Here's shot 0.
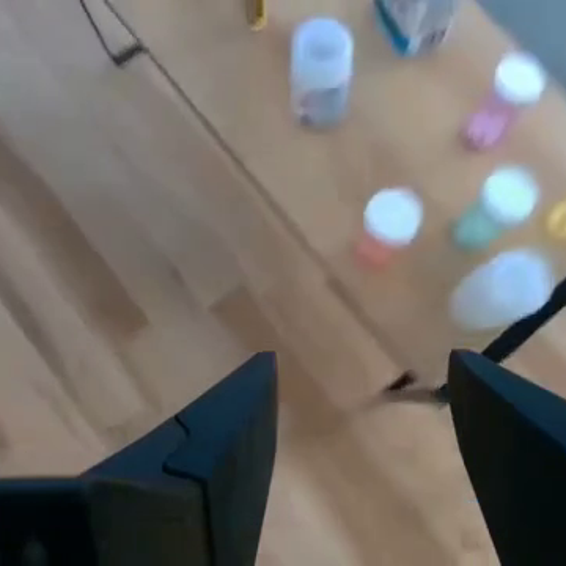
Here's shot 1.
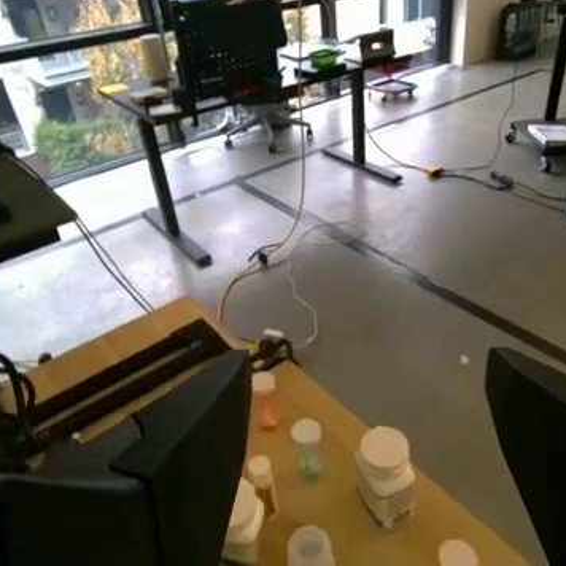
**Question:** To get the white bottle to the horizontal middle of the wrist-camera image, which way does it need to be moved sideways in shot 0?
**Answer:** left

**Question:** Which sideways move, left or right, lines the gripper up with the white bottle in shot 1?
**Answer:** right

